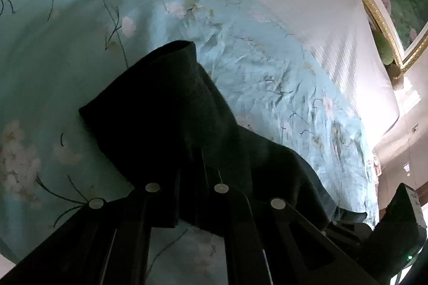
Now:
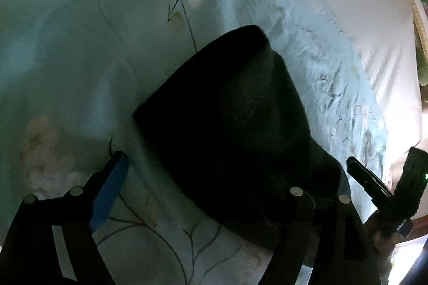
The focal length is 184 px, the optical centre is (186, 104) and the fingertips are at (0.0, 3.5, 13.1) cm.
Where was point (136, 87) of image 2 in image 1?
[80, 98]
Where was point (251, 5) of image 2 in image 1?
[184, 26]
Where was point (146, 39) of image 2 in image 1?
[87, 64]
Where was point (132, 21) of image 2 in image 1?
[77, 52]
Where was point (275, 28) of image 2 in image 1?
[209, 42]
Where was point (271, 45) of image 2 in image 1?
[199, 56]
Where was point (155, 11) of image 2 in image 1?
[95, 42]
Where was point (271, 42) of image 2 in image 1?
[202, 54]
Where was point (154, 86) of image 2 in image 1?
[93, 97]
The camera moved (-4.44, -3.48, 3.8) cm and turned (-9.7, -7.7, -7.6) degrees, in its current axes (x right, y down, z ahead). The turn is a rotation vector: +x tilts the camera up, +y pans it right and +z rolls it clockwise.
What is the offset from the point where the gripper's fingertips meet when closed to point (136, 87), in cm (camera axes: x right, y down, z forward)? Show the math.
Match in image 1: (80, 98)
Lens distortion: too large to triangulate
Depth ~ 13.6 cm
Right of the camera = (x - centre x) * depth / focal length = (136 - 186) * 13.6 / 184 = -3.7 cm
Down from the camera = (y - centre y) * depth / focal length = (87 - 104) * 13.6 / 184 = -1.3 cm
Offset = (right, down, depth) - fingertips = (-3.7, -1.3, 13.6) - (0.0, 3.5, 13.1) = (-3.7, -4.8, 0.5) cm
Between the fingers? no
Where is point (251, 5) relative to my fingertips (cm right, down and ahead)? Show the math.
Match in image 1: (184, 26)
Lens distortion: too large to triangulate
Depth ~ 25.4 cm
Right of the camera ~ 10.5 cm
Down from the camera ~ -16.2 cm
Offset = (right, down, depth) - fingertips = (10.5, -16.2, 25.4) - (0.0, 3.5, 13.1) = (10.5, -19.7, 12.3) cm
Between the fingers? no
